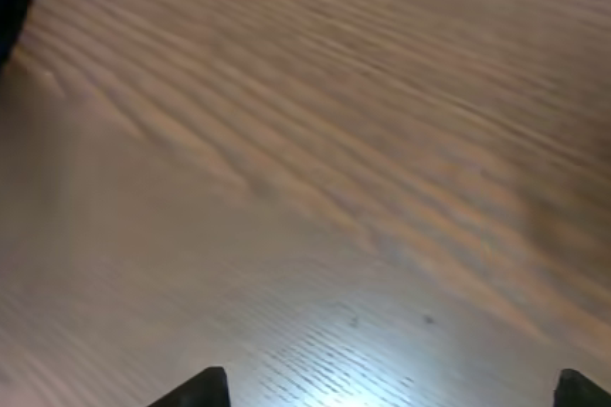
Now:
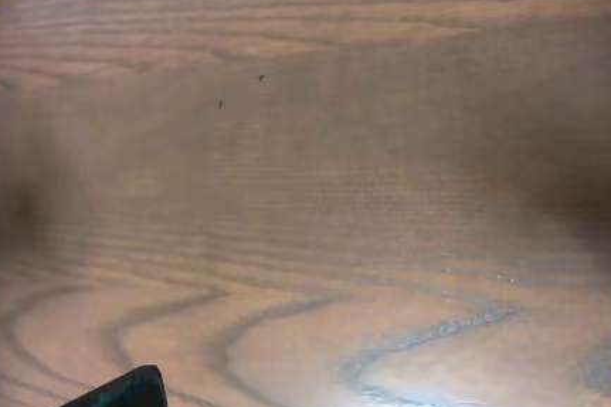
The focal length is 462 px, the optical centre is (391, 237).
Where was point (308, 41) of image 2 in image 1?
[520, 309]
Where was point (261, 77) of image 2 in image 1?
[430, 320]
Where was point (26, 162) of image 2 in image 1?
[74, 234]
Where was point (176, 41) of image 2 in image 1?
[322, 179]
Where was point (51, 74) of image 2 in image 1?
[135, 119]
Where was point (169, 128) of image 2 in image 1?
[275, 313]
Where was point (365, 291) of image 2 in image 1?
out of view
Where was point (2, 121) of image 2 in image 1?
[56, 150]
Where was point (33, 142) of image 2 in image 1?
[89, 210]
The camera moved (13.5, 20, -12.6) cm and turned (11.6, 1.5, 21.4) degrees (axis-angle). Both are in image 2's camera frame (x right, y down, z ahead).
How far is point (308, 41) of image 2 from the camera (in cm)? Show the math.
Match in image 1: (520, 309)
Lens distortion: small
With the camera's turn undone = (520, 309) rotated by (-11.6, -1.5, -21.4) degrees = (548, 353)
Shift in y = 353 − 41 = 312 px
Pixels from centre = 353 − 237 = 116 px
Depth = (focal length × move down − pixels from centre × move ahead) / shift = (462 × 20 − 116 × (-12.6)) / 312 = (9240 − (-1461.6)) / 312 = 10701.6 / 312 = 34.3 cm
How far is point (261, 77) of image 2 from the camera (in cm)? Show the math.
Match in image 1: (430, 320)
Lens distortion: small
With the camera's turn undone = (430, 320) rotated by (-11.6, -1.5, -21.4) degrees = (467, 400)
Shift in y = 400 − 77 = 323 px
Pixels from centre = 400 − 237 = 163 px
Depth = (focal length × move down − pixels from centre × move ahead) / shift = (462 × 20 − 163 × (-12.6)) / 323 = (9240 − (-2053.8)) / 323 = 11293.8 / 323 = 35.0 cm
